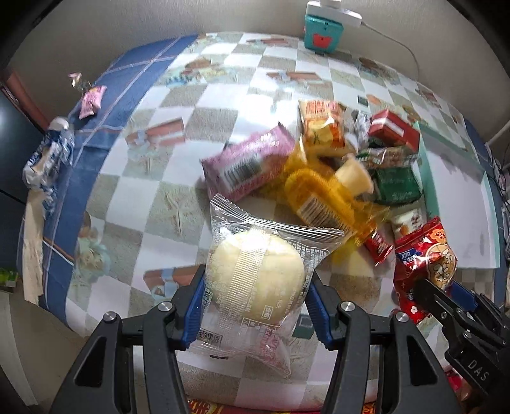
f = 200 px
In image coordinates where x increases rightward, what sign, negative or positive, does the horizontal displacement from the green packet located at <397, 186> to the yellow bun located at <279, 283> have?
negative
If the yellow bun slid into the green packet located at <397, 186>, which way would the green packet located at <397, 186> get knocked from the camera's view, right or left?
right
Suppose a person claims the green packet located at <397, 186> is farther from the lens than the yellow bun. Is that person wrong or right?
right
If the camera faces along -z, as in OpenGL, which would have the smaller z coordinate, the yellow bun or the green packet located at <397, 186>?
the green packet
